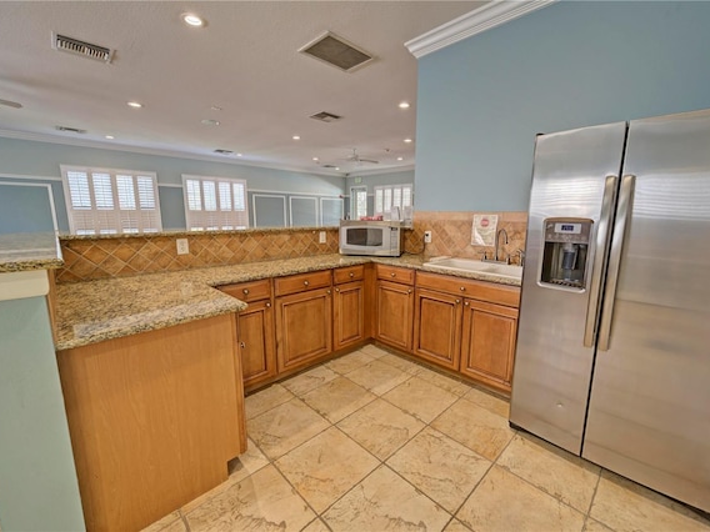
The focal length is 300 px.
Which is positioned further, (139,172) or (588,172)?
(139,172)

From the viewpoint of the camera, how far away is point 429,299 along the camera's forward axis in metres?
2.42

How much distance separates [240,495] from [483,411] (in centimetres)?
153

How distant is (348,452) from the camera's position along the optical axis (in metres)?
1.69

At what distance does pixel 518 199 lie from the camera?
2.30 m

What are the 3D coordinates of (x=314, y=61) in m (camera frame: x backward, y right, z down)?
(-2.91, -0.38, -1.97)

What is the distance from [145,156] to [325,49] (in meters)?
6.43

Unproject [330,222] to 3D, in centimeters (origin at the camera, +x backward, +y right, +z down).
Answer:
(-1097, -84, -158)

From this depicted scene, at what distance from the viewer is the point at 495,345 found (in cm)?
206

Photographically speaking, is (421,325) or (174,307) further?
(421,325)

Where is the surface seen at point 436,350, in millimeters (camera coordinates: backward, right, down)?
(-2422, 681, 690)

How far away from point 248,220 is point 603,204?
900 centimetres

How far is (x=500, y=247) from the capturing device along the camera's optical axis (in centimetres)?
243

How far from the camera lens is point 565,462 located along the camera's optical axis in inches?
61.9

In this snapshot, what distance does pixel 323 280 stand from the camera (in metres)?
2.51

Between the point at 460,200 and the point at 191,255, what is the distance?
2266mm

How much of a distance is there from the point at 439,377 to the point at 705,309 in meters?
1.66

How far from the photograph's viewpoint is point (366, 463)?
161 centimetres

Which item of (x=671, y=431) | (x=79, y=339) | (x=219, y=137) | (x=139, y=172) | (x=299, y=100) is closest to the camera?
(x=79, y=339)

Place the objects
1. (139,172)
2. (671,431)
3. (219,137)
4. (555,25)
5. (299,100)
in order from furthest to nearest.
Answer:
1. (139,172)
2. (219,137)
3. (299,100)
4. (555,25)
5. (671,431)

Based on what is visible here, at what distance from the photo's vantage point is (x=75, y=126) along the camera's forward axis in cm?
533

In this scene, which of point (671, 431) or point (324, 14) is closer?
point (671, 431)

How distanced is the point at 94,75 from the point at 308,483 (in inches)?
172
